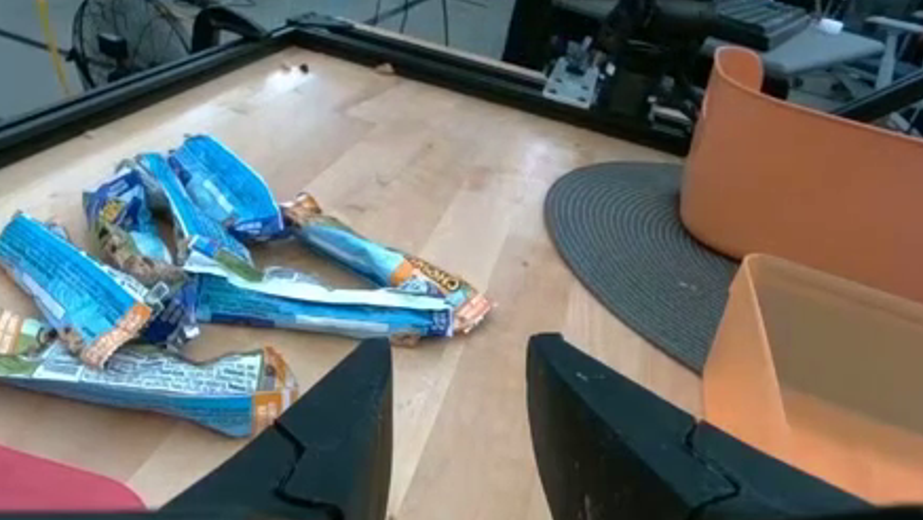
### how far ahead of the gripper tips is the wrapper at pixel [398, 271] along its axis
234 millimetres more.

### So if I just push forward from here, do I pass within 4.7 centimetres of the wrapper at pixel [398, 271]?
no

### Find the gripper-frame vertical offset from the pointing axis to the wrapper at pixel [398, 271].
Move the gripper 83 millimetres down.

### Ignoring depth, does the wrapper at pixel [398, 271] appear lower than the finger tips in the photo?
No.

